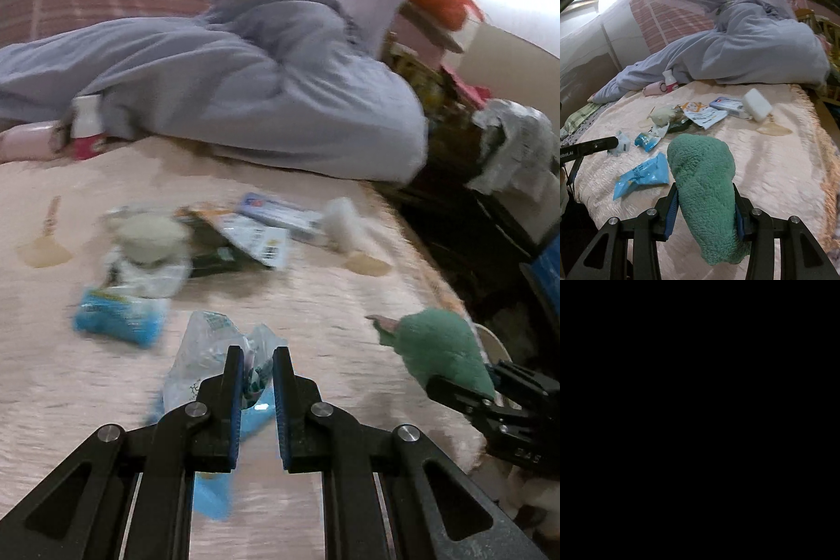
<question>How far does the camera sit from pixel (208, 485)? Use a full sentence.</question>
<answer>From where the picture was taken, pixel (208, 485) is about 13.0 cm away.</answer>
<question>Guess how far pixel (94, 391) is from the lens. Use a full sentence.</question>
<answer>The range from the camera to pixel (94, 391) is 16.9 cm.</answer>
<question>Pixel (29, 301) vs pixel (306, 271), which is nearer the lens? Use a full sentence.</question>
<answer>In the comparison between pixel (29, 301) and pixel (306, 271), the closer to the camera is pixel (29, 301).</answer>
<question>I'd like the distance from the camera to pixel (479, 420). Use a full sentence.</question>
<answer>Pixel (479, 420) lies at roughly 13.1 cm from the camera.</answer>
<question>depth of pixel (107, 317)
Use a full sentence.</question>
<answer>The depth of pixel (107, 317) is 19.3 cm.</answer>
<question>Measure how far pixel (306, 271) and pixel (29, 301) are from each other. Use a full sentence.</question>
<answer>A straight line from pixel (306, 271) to pixel (29, 301) would be 29.5 cm long.</answer>
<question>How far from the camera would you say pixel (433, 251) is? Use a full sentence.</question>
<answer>The camera sees pixel (433, 251) at a depth of 138.9 cm.</answer>
